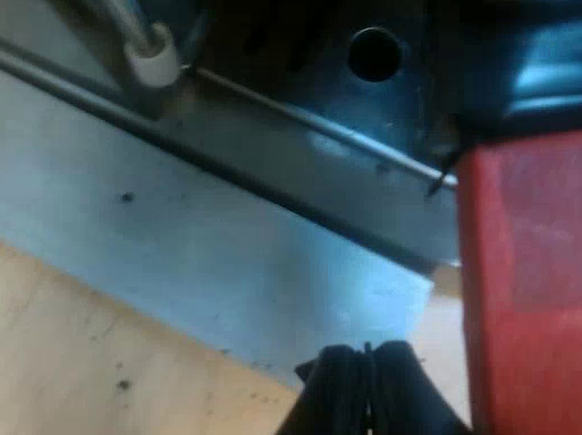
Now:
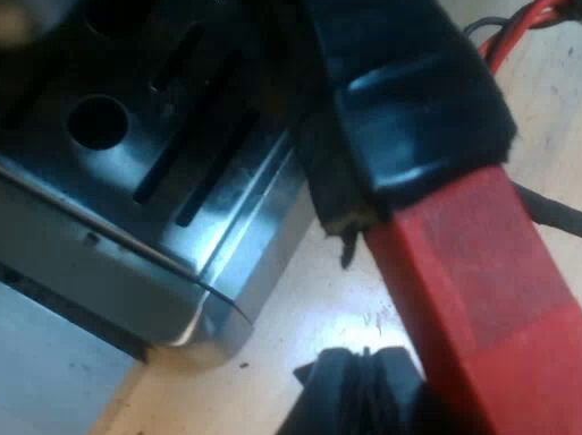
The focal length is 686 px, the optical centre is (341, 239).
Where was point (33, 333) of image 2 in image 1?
[338, 263]
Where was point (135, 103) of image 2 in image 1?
[406, 32]
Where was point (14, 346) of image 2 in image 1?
[323, 275]
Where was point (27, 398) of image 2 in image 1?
[341, 322]
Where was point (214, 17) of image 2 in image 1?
out of view
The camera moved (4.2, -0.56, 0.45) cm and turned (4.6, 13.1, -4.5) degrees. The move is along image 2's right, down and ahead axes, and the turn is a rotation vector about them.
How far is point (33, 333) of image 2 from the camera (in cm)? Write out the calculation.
Same point in image 1: (338, 263)
Lens distortion: small
Without the rotation = (338, 263) rotated by (-4.6, -13.1, 4.5) degrees = (174, 313)
Shift in x = 174 − 33 = 141 px
Pixels from centre = 174 − 341 = -167 px
Depth = (focal length × move right − pixels from centre × move ahead) ÷ shift = (686 × 4.2 − (-167) × 0.45) ÷ 141 = (2881.2 − (-75.15)) ÷ 141 = 2956.35 ÷ 141 = 21.0 cm
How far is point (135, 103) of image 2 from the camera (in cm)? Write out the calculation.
Same point in image 1: (406, 32)
Lens distortion: small
Without the rotation = (406, 32) rotated by (-4.6, -13.1, 4.5) degrees = (262, 90)
Shift in x = 262 − 135 = 127 px
Pixels from centre = 262 − 341 = -79 px
Depth = (focal length × move right − pixels from centre × move ahead) ÷ shift = (686 × 4.2 − (-79) × 0.45) ÷ 127 = (2881.2 − (-35.55)) ÷ 127 = 2916.75 ÷ 127 = 23.0 cm
